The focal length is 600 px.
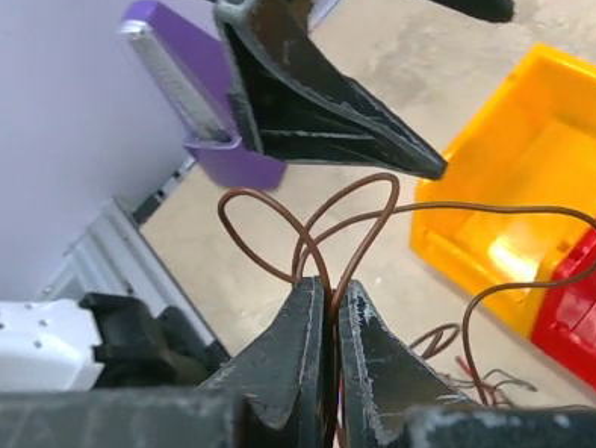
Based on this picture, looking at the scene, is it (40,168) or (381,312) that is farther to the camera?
(40,168)

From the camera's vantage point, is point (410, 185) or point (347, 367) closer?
point (347, 367)

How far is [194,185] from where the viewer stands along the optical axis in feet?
2.25

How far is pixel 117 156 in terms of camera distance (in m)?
0.71

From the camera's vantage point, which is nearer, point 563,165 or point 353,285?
point 353,285

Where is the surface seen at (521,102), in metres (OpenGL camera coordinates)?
(0.170, 0.093, -0.443)

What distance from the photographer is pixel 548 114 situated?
47.5 cm

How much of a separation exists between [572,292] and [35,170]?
557mm

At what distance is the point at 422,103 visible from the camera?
0.56m

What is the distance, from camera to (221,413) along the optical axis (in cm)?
3.6

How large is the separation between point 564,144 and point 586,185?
42 millimetres

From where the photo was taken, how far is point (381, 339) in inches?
3.93

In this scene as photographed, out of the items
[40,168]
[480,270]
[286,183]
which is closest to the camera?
[480,270]

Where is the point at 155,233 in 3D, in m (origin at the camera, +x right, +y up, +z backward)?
(-0.160, -0.011, -0.684)

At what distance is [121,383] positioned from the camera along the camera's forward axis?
17.20 inches

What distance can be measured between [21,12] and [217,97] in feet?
0.68

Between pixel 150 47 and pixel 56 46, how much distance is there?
0.15 metres

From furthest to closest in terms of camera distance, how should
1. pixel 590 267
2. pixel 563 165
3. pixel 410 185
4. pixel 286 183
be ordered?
pixel 286 183
pixel 410 185
pixel 563 165
pixel 590 267

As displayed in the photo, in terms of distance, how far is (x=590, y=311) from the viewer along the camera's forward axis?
15.92 inches

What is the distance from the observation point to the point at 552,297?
14.41 inches

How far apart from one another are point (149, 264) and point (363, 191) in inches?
10.18

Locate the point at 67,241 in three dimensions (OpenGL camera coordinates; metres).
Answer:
(-0.277, -0.021, -0.736)

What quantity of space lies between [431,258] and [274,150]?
0.764 ft
